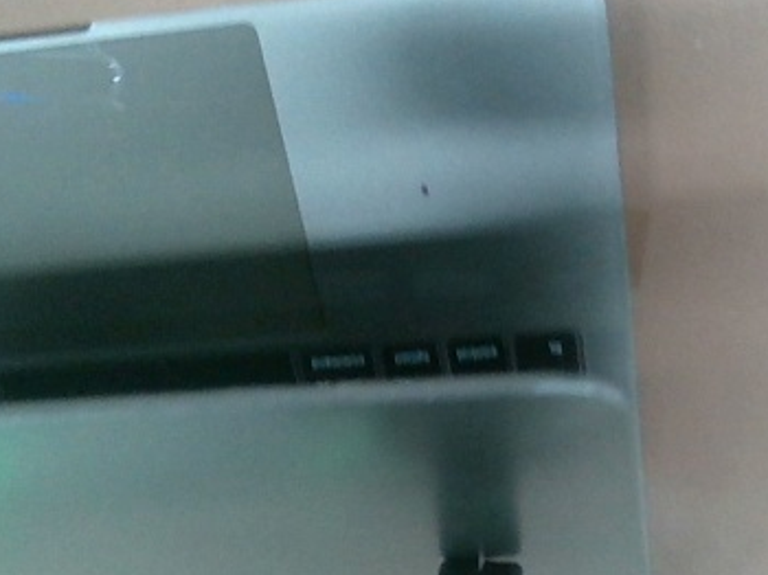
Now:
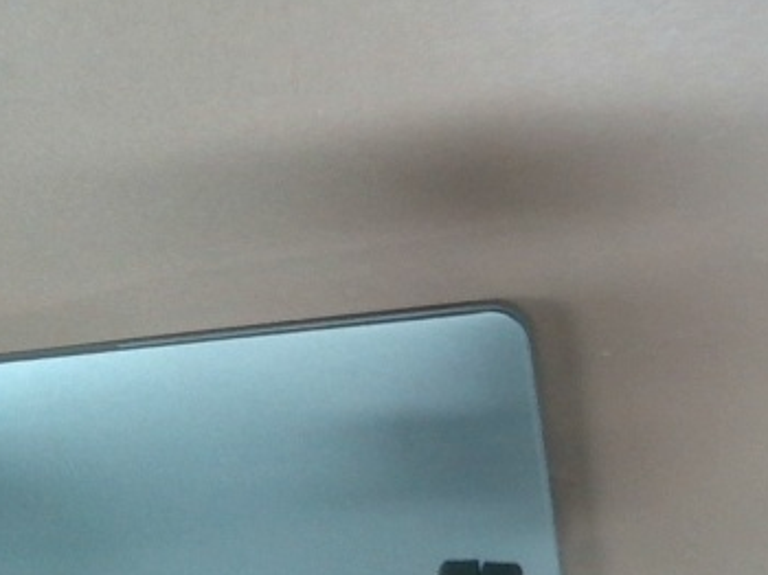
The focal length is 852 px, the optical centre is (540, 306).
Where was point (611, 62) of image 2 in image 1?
out of view
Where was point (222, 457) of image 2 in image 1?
[227, 166]
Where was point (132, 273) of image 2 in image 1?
out of view
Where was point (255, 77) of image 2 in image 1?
out of view
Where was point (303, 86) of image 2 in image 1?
out of view
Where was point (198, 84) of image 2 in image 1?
out of view
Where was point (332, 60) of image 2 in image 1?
out of view
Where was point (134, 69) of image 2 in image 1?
out of view
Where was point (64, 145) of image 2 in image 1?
out of view
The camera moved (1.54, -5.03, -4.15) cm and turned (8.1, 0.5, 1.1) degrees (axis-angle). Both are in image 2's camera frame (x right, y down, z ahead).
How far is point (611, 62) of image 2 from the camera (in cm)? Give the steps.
In image 1: out of view, so can't triangulate
Estimated depth: about 23.3 cm
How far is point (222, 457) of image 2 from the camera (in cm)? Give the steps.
In image 1: (227, 166)
Lens distortion: small
With the camera's turn undone = (227, 166) rotated by (-8.1, -0.5, -1.1) degrees = (221, 293)
Disparity in y = 293 - 457 = -164 px
Pixels from centre = 293 - 306 = -13 px
Depth = (focal length * move down - pixels from centre * move ahead) / disparity = (852 * (-5.03) - (-13) * (-4.15)) / (-164) = (-4285.56 - 53.95) / (-164) = -4339.51 / (-164) = 26.5 cm
